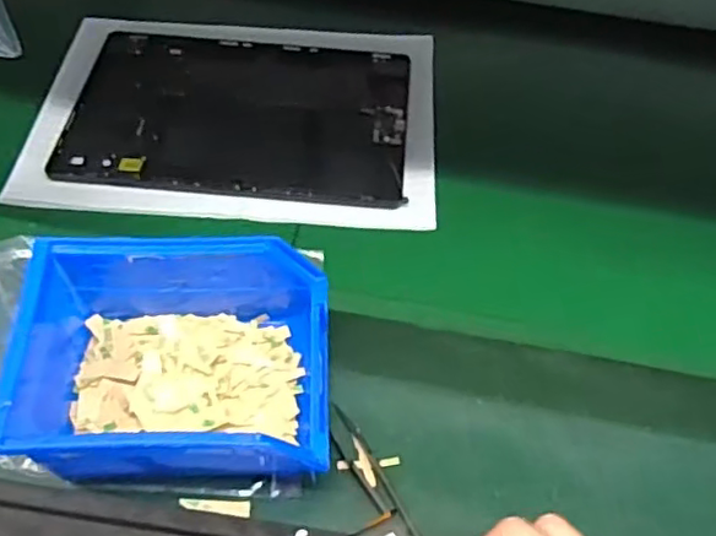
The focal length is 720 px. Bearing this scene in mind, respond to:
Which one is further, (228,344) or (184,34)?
(184,34)

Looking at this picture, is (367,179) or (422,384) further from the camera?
(367,179)

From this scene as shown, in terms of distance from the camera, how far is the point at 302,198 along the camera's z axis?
0.48 meters

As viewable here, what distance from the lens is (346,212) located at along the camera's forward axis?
0.48 metres

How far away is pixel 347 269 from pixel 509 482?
163mm

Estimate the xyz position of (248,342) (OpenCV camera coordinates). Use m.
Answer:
(-0.059, 0.040, 0.389)

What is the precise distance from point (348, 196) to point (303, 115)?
9.2cm

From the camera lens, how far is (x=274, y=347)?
1.286 feet

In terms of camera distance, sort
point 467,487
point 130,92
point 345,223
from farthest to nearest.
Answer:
point 130,92, point 345,223, point 467,487

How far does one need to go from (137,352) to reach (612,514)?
0.838 ft

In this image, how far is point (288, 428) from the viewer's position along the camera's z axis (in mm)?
364

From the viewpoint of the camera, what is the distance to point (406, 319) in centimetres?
43.0

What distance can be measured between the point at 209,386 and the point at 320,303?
0.233 feet

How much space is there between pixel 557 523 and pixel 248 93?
0.38 m

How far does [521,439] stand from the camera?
37.7cm

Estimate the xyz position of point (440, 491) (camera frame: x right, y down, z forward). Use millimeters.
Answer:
(41, 111, 358)

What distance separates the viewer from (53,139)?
509 mm

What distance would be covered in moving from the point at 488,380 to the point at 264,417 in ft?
0.41

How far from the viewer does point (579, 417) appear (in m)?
0.39

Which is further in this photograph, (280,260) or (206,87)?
(206,87)

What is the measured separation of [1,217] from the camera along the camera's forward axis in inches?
18.50

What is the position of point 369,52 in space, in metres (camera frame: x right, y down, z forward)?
(0.009, -0.173, 0.576)

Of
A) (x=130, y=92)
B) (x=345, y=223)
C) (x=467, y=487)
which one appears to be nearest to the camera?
(x=467, y=487)
